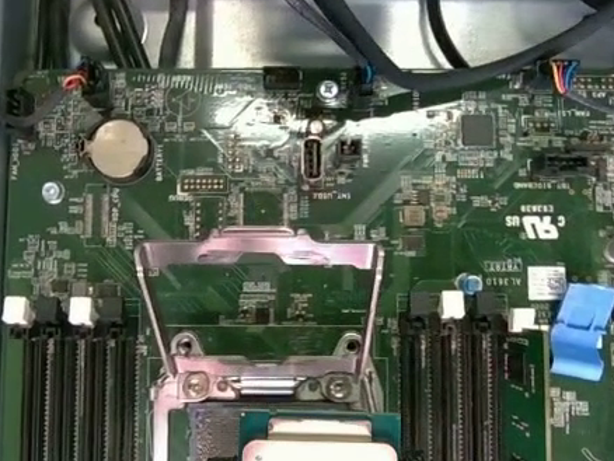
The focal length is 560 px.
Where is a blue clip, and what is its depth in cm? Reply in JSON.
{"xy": [586, 308], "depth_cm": 18.1}
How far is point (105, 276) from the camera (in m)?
0.188
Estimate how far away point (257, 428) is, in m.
0.153
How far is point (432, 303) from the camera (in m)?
0.183
